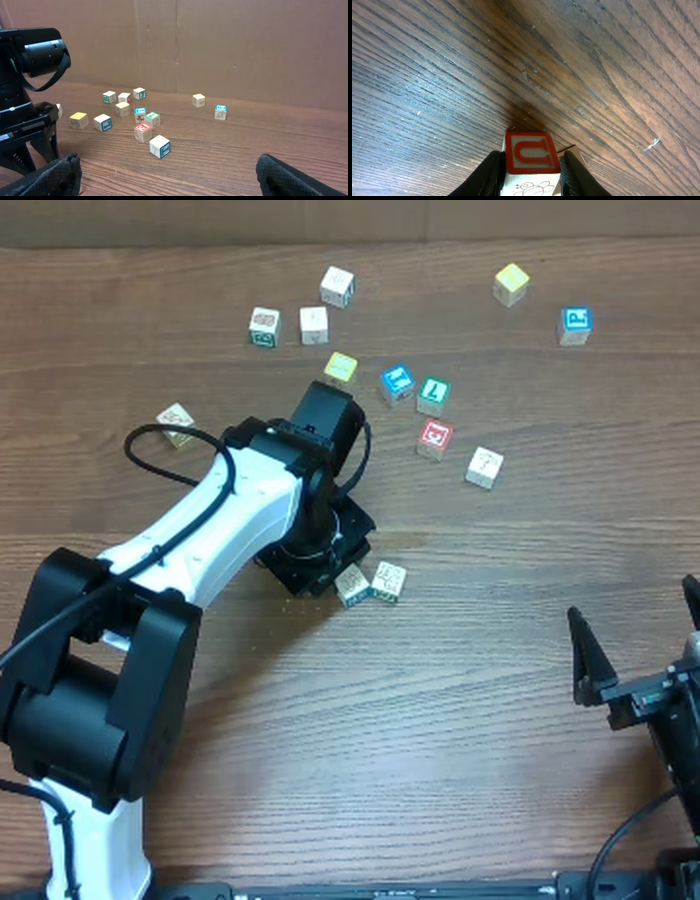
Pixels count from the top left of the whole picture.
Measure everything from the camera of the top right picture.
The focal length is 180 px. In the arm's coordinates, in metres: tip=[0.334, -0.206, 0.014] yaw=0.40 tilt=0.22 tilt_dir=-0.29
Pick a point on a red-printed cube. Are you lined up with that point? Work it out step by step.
Red-printed cube: pixel (531, 155)
Where the gripper would land: (524, 160)
Error right in the image ≈ 0.004 m
Error up in the image ≈ 0.004 m
Image right, in the arm's axes = (cos(yaw), sin(yaw)) = (cos(0.40), sin(0.40)) = (0.921, 0.389)
Image up, in the arm's axes = (-sin(yaw), cos(yaw)) = (-0.389, 0.921)
Move = error right × image right + error up × image up = 0.004 × (0.921, 0.389) + 0.004 × (-0.389, 0.921) = (0.002, 0.005) m
Goal = tip + move = (0.334, -0.206) + (0.002, 0.005) = (0.336, -0.201) m
Distance to move = √(0.002² + 0.005²) = 0.005 m
Lined up (within 0.02 m)? 0.005 < 0.02, so yes
